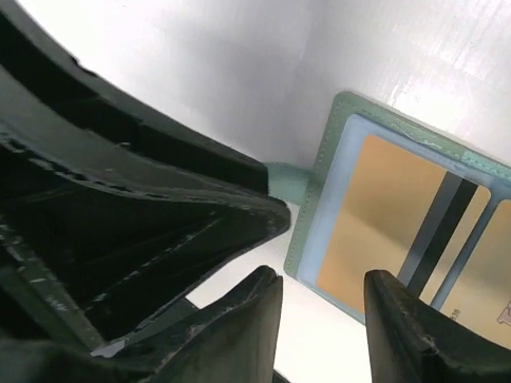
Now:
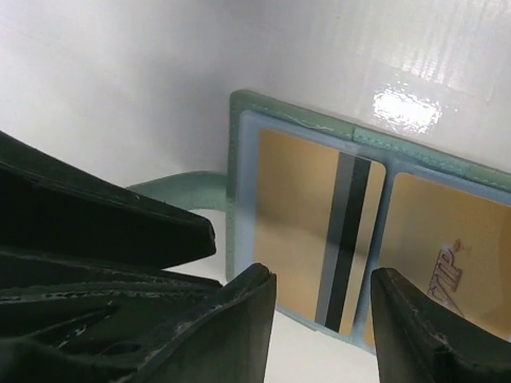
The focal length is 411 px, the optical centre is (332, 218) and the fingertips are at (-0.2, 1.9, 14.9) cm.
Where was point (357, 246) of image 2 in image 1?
[441, 260]
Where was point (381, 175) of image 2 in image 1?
[485, 199]
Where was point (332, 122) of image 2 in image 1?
[441, 141]
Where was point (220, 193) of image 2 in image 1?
[299, 187]
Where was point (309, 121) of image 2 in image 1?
[418, 136]
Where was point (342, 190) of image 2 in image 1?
[440, 206]
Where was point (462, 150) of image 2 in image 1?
out of view
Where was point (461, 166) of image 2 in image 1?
out of view
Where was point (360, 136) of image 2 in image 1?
[468, 158]
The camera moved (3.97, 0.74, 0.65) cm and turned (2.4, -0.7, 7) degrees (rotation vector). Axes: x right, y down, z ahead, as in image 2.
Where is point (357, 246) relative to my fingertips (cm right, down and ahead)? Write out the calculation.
Match in image 1: (441, 260)
Lens distortion: small
With the camera's turn undone = (441, 260) rotated by (-2.4, 0.7, -7) degrees = (452, 264)
Shift in x = 452 − 357 = 95 px
Pixels from centre = 452 − 332 = 120 px
Depth = (focal length × move right − pixels from centre × move ahead) ÷ shift = (411 × 3.97 − 120 × 0.65) ÷ 95 = (1631.67 − 78) ÷ 95 = 1553.67 ÷ 95 = 16.4 cm
Right of the camera = (x − centre x) × depth ÷ focal length = (357 − 332) × 16.4 ÷ 411 = 1.0 cm
Down from the camera = (y − centre y) × depth ÷ focal length = (246 − 218) × 16.4 ÷ 411 = 1.1 cm
Offset = (right, down, depth) − fingertips = (1.0, 1.1, 16.4) − (-0.2, 1.9, 14.9) = (1.2, -0.8, 1.5) cm
Would the fingertips close on that exact spot? maybe
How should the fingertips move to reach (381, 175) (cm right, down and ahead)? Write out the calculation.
Match in image 1: (485, 199)
Lens distortion: small
With the camera's turn undone = (485, 199) rotated by (-2.4, 0.7, -7) degrees = (488, 197)
Shift in x = 488 − 381 = 107 px
Pixels from centre = 488 − 332 = 156 px
Depth = (focal length × move right − pixels from centre × move ahead) ÷ shift = (411 × 3.97 − 156 × 0.65) ÷ 107 = (1631.67 − 101.4) ÷ 107 = 1530.27 ÷ 107 = 14.3 cm
Right of the camera = (x − centre x) × depth ÷ focal length = (381 − 332) × 14.3 ÷ 411 = 1.7 cm
Down from the camera = (y − centre y) × depth ÷ focal length = (175 − 218) × 14.3 ÷ 411 = -1.5 cm
Offset = (right, down, depth) − fingertips = (1.7, -1.5, 14.3) − (-0.2, 1.9, 14.9) = (1.9, -3.4, -0.6) cm
Would the fingertips close on that exact spot? no
